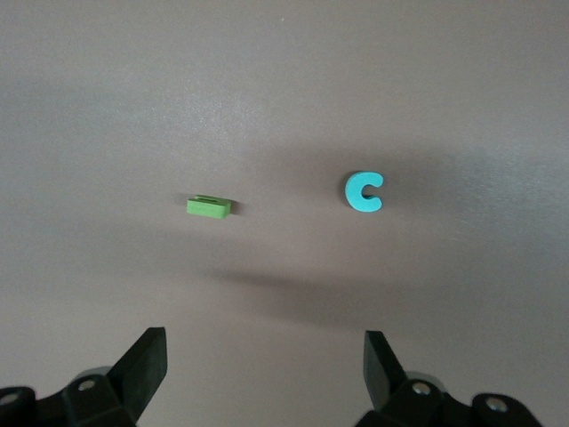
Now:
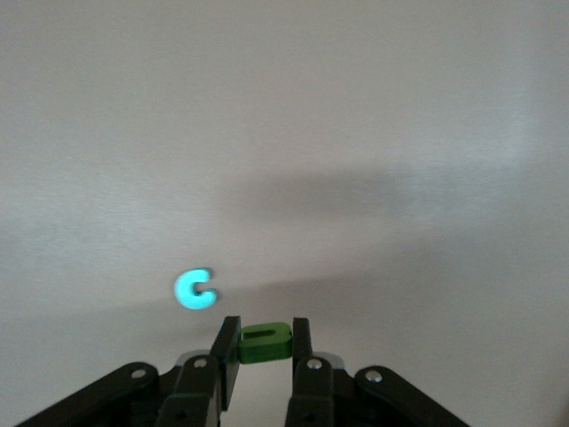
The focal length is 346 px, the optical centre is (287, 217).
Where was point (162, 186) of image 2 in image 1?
[365, 77]
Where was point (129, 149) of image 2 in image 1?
[345, 28]
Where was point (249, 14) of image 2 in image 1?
out of view
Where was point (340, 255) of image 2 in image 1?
[516, 205]
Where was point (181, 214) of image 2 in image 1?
[374, 113]
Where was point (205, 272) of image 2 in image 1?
[381, 177]
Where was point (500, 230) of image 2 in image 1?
out of view
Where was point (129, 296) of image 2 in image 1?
[297, 178]
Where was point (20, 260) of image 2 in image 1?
[208, 111]
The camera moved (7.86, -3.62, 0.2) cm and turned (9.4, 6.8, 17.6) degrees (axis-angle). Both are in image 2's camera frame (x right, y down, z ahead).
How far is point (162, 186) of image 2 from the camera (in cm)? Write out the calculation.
In image 1: (365, 77)
Lens distortion: small
With the camera's turn undone = (365, 77) rotated by (-9.4, -6.8, -17.6) degrees = (286, 130)
Parallax in x = 286 - 162 = 124 px
Pixels from centre = 286 - 287 = -1 px
Depth = (focal length × move right - pixels from centre × move ahead) / parallax = (346 × 7.86 - (-1) × 0.2) / 124 = (2719.56 - (-0.2)) / 124 = 2719.76 / 124 = 21.9 cm
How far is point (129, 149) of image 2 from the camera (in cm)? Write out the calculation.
In image 1: (345, 28)
Lens distortion: small
With the camera's turn undone = (345, 28) rotated by (-9.4, -6.8, -17.6) degrees = (254, 94)
Parallax in x = 254 - 129 = 125 px
Pixels from centre = 254 - 287 = -33 px
Depth = (focal length × move right - pixels from centre × move ahead) / parallax = (346 × 7.86 - (-33) × 0.2) / 125 = (2719.56 - (-6.6)) / 125 = 2726.16 / 125 = 21.8 cm
